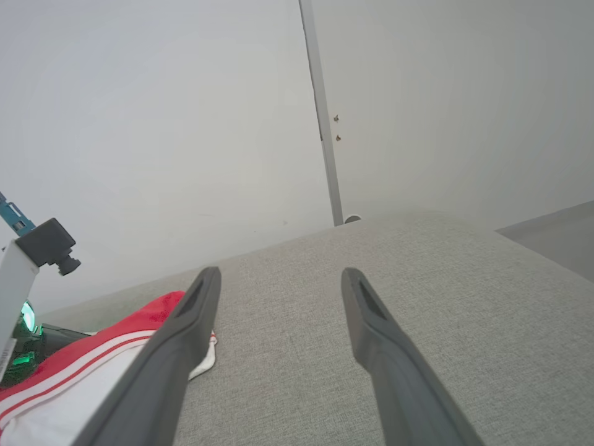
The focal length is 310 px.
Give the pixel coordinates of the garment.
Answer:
(67, 384)

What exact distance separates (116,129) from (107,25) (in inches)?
5.74

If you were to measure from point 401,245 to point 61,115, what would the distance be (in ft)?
1.709

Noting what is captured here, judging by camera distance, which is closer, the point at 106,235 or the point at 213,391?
the point at 213,391

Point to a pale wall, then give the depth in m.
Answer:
[129, 124], 0.464 m

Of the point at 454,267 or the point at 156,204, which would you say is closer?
the point at 454,267

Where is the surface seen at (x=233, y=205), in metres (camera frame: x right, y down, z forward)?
(-0.119, -0.031, 0.562)

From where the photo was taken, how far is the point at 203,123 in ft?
1.623

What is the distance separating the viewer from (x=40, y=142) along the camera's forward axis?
0.438 meters

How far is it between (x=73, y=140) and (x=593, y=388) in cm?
63.7

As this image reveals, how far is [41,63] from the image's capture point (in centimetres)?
40.3

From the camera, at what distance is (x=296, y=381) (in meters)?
0.230

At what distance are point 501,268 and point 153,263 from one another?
0.535 metres

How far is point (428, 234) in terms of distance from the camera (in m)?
0.389

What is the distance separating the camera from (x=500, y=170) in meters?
0.700

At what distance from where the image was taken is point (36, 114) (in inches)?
16.67

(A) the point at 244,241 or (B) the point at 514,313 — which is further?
(A) the point at 244,241

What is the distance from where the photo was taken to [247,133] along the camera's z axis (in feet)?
1.703

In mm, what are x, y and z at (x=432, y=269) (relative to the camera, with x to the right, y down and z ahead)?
(139, 47, 324)
